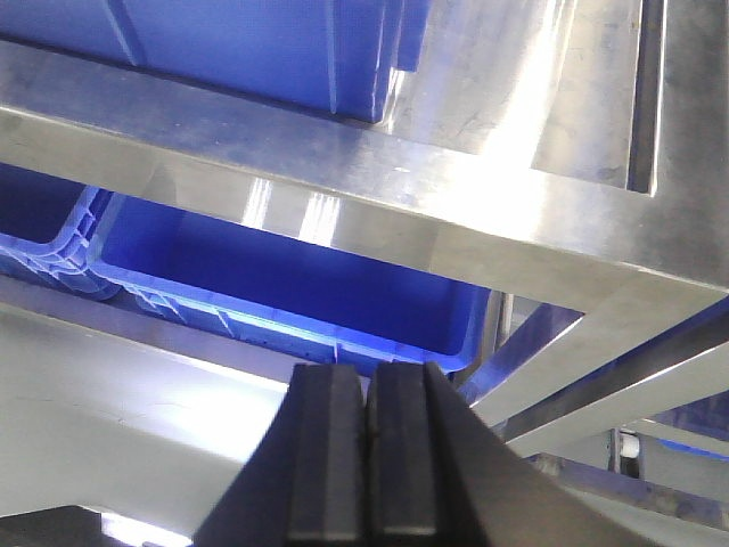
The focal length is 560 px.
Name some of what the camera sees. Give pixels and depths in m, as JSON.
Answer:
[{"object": "steel frame rails", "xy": [456, 222], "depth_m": 0.244}]

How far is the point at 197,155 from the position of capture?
0.253 m

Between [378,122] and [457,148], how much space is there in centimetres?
4.1

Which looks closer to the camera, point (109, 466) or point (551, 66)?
point (551, 66)

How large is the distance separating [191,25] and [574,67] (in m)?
0.198

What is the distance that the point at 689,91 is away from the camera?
28.3 centimetres

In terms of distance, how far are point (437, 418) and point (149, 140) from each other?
0.209m

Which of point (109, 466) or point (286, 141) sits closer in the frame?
point (286, 141)

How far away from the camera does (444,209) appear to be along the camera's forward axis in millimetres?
247

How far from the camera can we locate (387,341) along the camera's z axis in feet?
2.006

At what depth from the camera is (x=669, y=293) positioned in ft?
0.821

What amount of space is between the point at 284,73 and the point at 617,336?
218 mm

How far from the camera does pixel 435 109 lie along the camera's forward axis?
29.3cm

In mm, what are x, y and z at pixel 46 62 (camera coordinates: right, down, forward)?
(-152, -93, 272)

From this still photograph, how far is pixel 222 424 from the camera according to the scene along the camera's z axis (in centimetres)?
103.9

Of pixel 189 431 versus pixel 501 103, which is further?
pixel 189 431

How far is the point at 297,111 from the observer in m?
0.278

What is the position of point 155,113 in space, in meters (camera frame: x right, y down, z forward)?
(-0.097, -0.066, 0.262)
